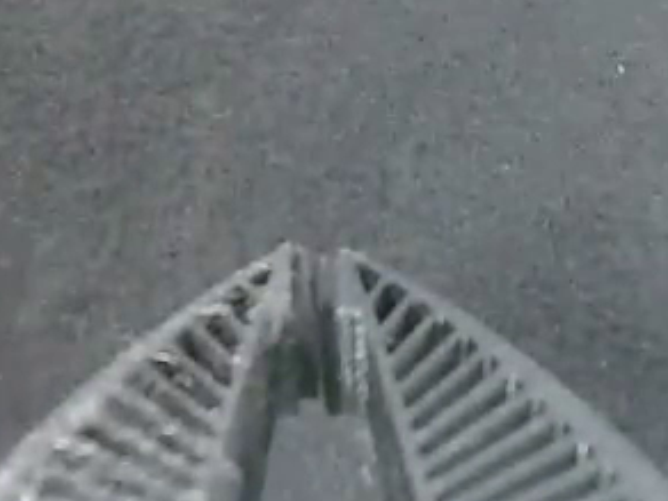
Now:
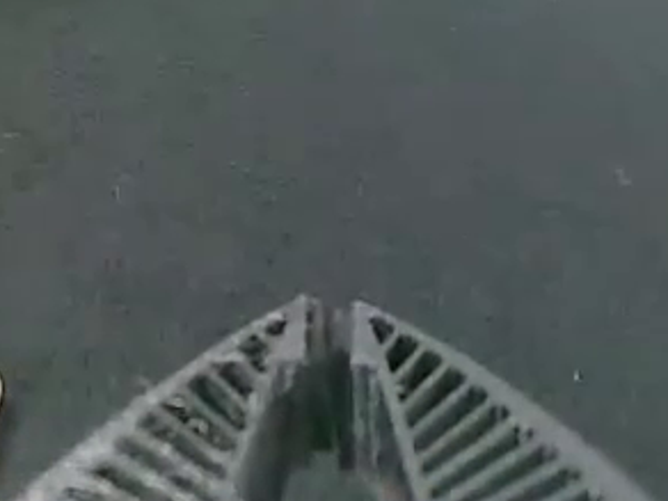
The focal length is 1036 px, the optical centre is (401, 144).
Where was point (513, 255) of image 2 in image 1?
out of view
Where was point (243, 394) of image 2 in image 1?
on the gripper
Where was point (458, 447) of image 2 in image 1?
on the gripper
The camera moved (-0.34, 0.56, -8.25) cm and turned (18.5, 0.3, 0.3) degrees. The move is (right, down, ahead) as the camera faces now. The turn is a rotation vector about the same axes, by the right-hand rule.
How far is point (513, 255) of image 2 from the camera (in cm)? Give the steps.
In image 1: out of view, so can't triangulate
Depth by eye ≈ 29.9 cm
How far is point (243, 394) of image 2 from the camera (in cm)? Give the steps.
In image 1: it moves with the camera, so can't triangulate
Depth by eye ≈ 10.6 cm
